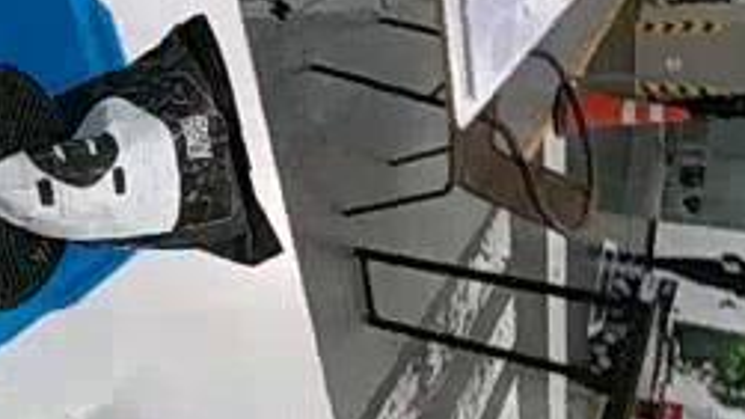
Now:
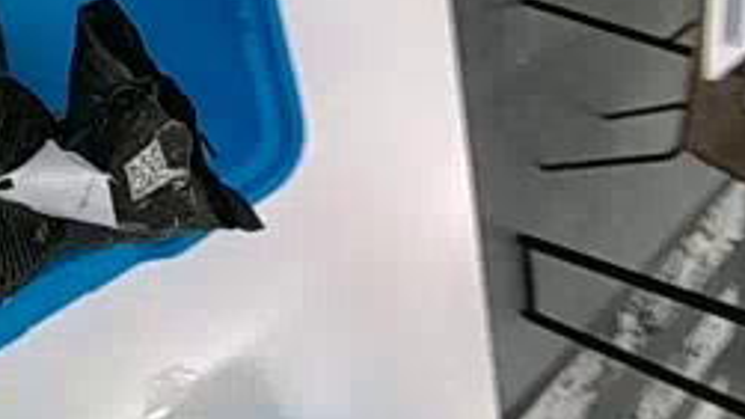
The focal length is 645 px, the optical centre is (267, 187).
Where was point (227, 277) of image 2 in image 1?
[98, 330]
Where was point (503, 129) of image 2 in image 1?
[308, 181]
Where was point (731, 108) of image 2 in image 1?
[482, 147]
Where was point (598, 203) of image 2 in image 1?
[395, 239]
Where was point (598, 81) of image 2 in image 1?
[381, 133]
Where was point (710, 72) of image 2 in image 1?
[462, 120]
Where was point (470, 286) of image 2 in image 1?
[299, 315]
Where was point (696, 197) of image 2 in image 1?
[472, 225]
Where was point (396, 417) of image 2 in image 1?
out of view
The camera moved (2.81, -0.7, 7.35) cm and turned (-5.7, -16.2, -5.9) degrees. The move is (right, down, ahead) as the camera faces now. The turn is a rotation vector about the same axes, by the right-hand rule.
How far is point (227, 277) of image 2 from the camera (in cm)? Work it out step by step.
Match in image 1: (98, 330)
Lens distortion: small
With the camera's turn undone = (98, 330) rotated by (5.7, 16.2, 5.9) degrees = (275, 252)
Parallax in x = 275 - 227 = 48 px
Pixels from centre = 275 - 267 = 8 px
Depth = (focal length × move right - pixels from centre × move ahead) / parallax = (645 × 2.81 - 8 × 7.35) / 48 = (1812.45 - 58.8) / 48 = 1753.65 / 48 = 36.5 cm
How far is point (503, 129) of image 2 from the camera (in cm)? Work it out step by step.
Match in image 1: (308, 181)
Lens distortion: small
With the camera's turn undone = (308, 181) rotated by (5.7, 16.2, 5.9) degrees = (504, 128)
Parallax in x = 504 - 503 = 1 px, too small to triangulate
Depth ≈ 183.4 cm
